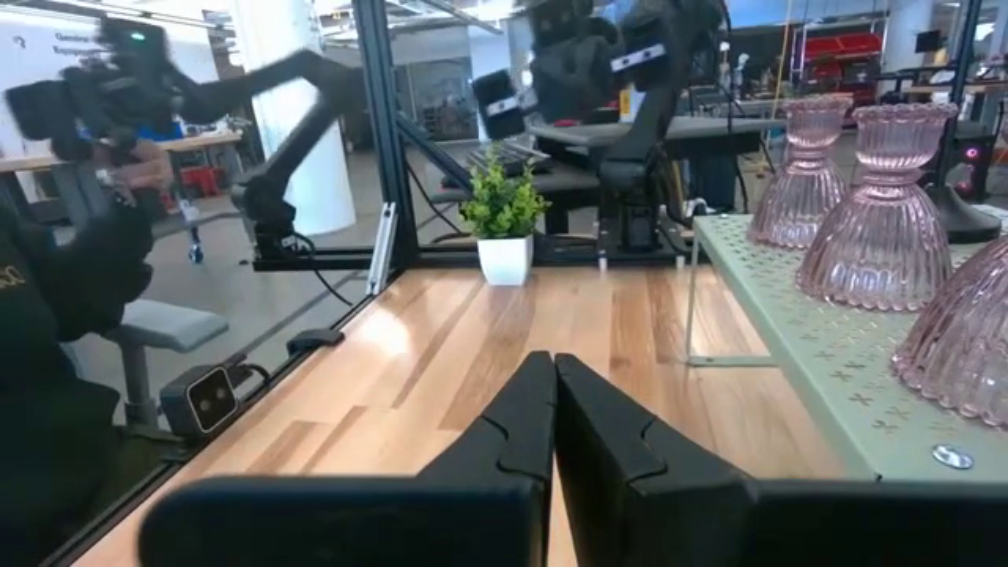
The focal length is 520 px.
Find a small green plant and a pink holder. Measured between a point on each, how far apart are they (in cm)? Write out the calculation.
Small green plant: at (506, 207), depth ≈ 65.5 cm
Pink holder: at (876, 265), depth ≈ 24.3 cm
Gap across the image ≈ 19.8 cm
Depth gap = 65.5 − 24.3 = 41.2 cm
Straight-line distance = √(gap across the image² + depth gap²) = √(19.8² + 41.2²) = 45.7 cm
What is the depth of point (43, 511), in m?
0.350
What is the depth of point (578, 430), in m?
0.080
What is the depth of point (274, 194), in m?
0.816
